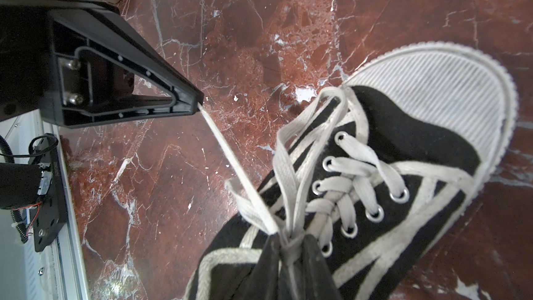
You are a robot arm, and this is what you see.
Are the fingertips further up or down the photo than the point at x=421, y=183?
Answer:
Down.
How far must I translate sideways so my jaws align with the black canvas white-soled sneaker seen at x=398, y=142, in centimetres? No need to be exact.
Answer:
Right: 6 centimetres.
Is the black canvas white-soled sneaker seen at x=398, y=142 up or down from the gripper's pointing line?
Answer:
Up.
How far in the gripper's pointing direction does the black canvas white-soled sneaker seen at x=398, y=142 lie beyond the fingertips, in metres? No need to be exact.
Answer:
0.04 metres.
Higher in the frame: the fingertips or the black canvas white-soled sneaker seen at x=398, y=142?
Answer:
The black canvas white-soled sneaker seen at x=398, y=142.
